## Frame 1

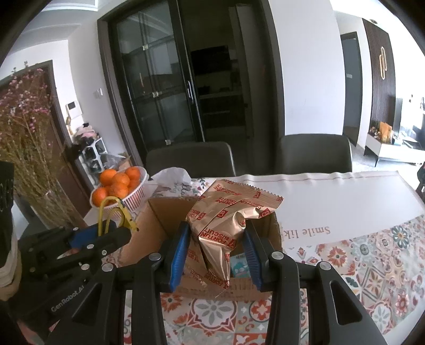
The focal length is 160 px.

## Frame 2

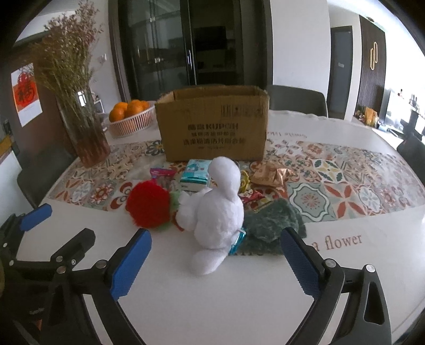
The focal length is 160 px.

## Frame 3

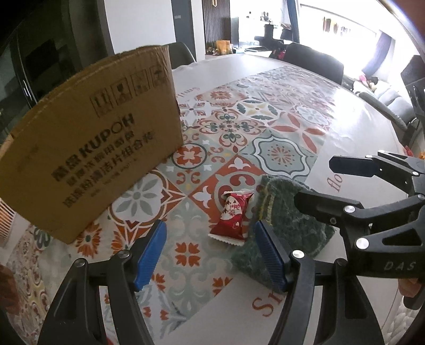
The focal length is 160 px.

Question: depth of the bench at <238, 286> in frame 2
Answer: 0.18 metres

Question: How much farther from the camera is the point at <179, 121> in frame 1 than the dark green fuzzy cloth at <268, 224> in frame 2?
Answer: 1.23 metres

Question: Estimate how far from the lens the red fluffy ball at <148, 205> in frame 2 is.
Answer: 0.23 metres

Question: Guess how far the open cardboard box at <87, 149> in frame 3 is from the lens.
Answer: 0.12 metres

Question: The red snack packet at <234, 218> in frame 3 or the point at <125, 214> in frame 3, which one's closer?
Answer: the red snack packet at <234, 218> in frame 3

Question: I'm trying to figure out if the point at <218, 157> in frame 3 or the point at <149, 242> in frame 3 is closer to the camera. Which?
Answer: the point at <149, 242> in frame 3

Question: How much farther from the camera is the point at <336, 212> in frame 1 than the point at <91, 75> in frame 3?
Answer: 0.28 metres

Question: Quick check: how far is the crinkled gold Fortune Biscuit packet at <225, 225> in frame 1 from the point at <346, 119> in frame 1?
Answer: 3.71 metres

